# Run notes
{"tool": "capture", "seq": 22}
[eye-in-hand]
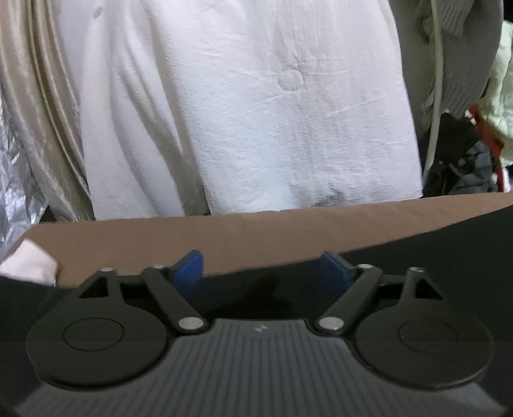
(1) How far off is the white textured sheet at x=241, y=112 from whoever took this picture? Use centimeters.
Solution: 39.3 cm
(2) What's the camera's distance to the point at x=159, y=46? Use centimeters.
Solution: 32.6 cm
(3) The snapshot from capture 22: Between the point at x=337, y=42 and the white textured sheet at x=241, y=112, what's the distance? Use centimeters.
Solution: 22.7 cm
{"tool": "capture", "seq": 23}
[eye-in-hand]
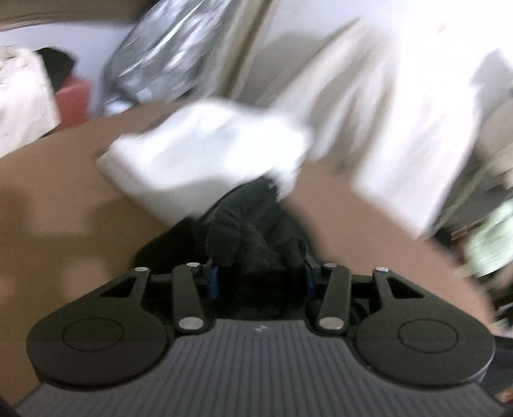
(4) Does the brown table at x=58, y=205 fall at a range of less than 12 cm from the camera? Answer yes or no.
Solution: No
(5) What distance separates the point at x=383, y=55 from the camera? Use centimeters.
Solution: 66.0 cm
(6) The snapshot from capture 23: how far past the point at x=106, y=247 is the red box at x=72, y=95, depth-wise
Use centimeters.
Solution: 11.8 cm
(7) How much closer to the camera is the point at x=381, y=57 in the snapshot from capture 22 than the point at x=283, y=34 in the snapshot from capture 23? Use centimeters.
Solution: 61.8 cm
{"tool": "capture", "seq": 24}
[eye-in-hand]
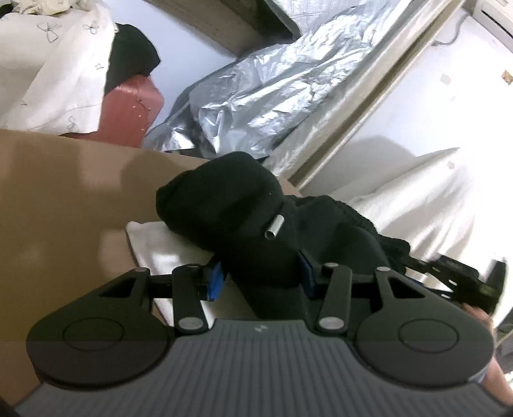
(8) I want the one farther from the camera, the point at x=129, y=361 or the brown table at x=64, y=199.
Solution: The brown table at x=64, y=199
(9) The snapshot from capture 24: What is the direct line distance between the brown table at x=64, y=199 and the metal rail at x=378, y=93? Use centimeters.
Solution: 117.6 cm
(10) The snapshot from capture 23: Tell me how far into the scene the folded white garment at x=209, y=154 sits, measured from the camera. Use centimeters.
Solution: 31.0 cm
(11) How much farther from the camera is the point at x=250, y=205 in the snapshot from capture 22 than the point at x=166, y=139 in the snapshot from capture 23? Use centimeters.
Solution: 17.0 cm
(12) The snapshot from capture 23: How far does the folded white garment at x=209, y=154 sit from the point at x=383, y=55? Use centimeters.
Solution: 79.5 cm
